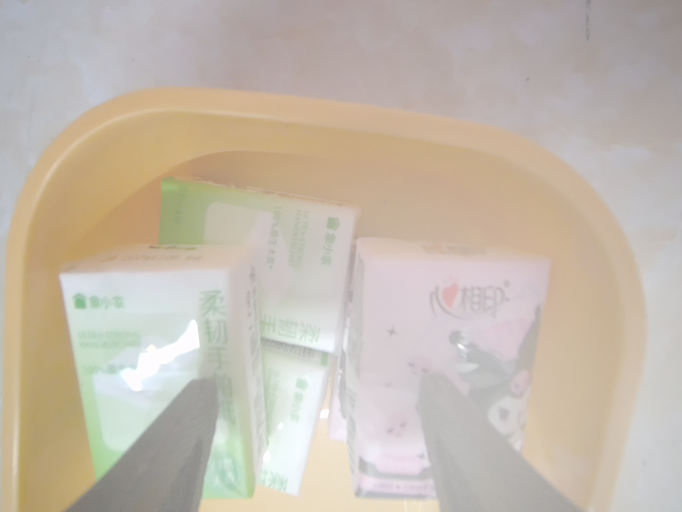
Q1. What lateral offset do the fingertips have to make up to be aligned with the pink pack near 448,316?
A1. 4 cm to the right.

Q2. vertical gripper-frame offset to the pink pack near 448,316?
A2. 3 cm up.

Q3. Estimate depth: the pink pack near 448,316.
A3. 9 cm.

